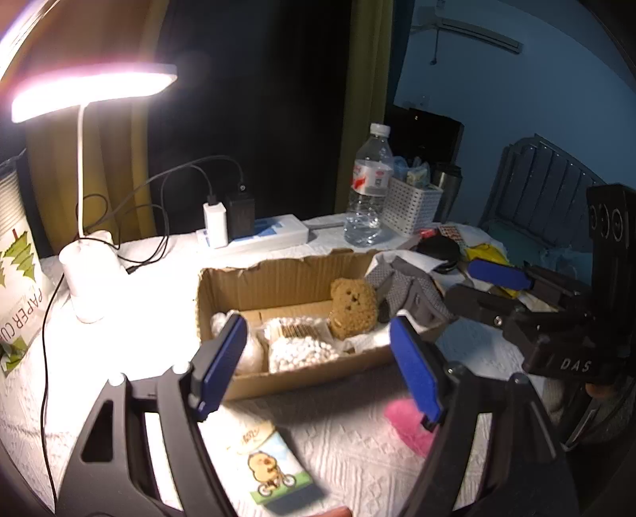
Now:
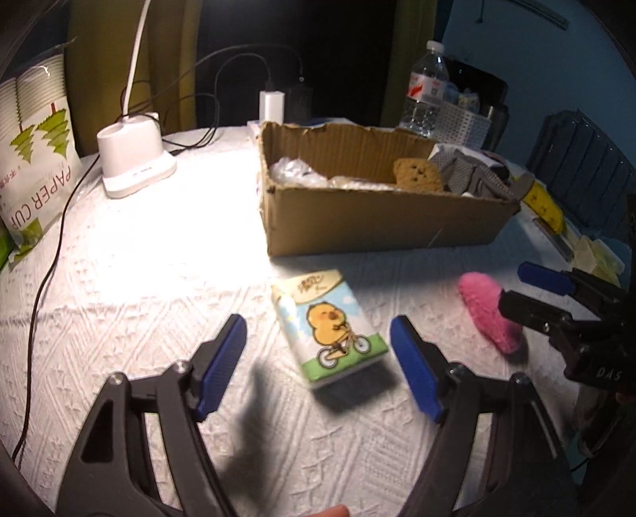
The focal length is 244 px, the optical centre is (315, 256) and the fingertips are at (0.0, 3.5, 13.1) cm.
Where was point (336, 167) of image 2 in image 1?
[275, 297]
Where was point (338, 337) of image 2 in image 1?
[271, 476]
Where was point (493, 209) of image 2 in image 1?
[425, 334]
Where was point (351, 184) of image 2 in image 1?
[282, 343]
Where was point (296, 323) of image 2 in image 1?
[240, 468]
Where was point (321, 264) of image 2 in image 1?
[262, 406]
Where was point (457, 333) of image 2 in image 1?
[383, 450]
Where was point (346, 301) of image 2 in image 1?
[277, 449]
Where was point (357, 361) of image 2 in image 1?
[286, 491]
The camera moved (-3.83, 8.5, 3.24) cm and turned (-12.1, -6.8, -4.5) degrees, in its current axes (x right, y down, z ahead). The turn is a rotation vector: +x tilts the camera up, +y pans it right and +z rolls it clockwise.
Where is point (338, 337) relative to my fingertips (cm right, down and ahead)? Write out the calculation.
Same point in image 1: (271, 476)
Lens distortion: too large to triangulate
Depth by eye ~ 12.0 cm
Right of the camera = (x - centre x) * depth / focal length = (338 - 315) * 12.0 / 244 = 1.1 cm
Down from the camera = (y - centre y) * depth / focal length = (337 - 256) * 12.0 / 244 = 4.0 cm
Offset = (right, down, depth) - fingertips = (1.1, 4.0, 12.0) - (0.0, 3.5, 13.1) = (1.1, 0.5, -1.1) cm
Would the fingertips close on that exact spot? yes
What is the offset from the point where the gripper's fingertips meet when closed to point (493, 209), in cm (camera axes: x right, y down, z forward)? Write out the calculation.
Same point in image 1: (425, 334)
Lens distortion: too large to triangulate
Depth by eye ~ 18.0 cm
Right of the camera ~ 16.5 cm
Down from the camera ~ -4.4 cm
Offset = (right, down, depth) - fingertips = (16.5, -4.4, 18.0) - (0.0, 3.5, 13.1) = (16.5, -7.9, 4.9) cm
Would the fingertips close on that exact spot? no
